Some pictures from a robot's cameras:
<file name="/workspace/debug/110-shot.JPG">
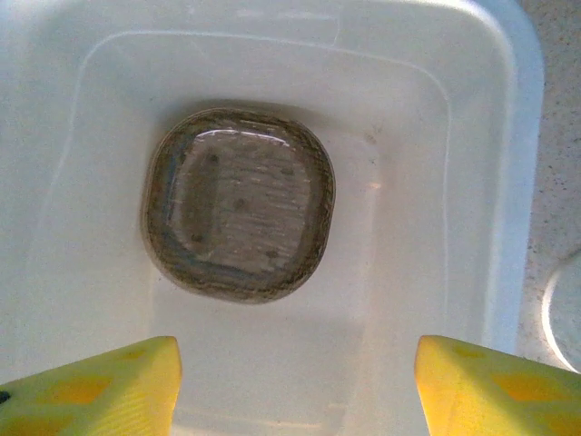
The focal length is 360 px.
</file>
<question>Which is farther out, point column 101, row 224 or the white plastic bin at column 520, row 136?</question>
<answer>point column 101, row 224</answer>
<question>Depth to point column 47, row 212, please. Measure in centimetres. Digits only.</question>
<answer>17.2</answer>
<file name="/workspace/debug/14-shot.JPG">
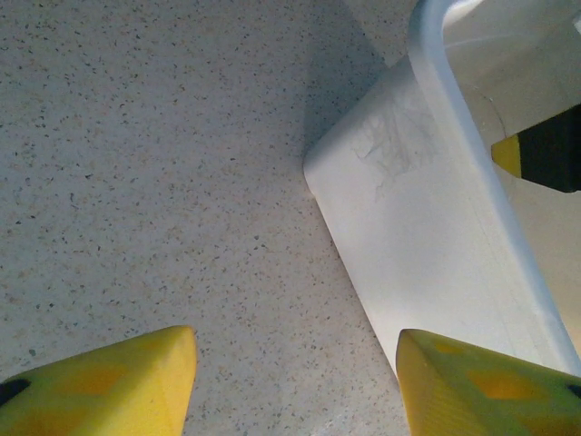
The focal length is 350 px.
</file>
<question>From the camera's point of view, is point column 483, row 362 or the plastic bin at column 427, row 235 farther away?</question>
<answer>plastic bin at column 427, row 235</answer>
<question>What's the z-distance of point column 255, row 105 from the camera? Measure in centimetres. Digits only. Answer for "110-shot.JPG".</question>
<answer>27.3</answer>
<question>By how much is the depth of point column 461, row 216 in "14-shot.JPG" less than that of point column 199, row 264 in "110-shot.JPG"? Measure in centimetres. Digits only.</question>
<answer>10.9</answer>
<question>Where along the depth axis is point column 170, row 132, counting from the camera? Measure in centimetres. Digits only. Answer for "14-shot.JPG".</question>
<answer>28.3</answer>
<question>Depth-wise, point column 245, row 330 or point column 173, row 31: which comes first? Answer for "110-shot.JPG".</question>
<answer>point column 173, row 31</answer>
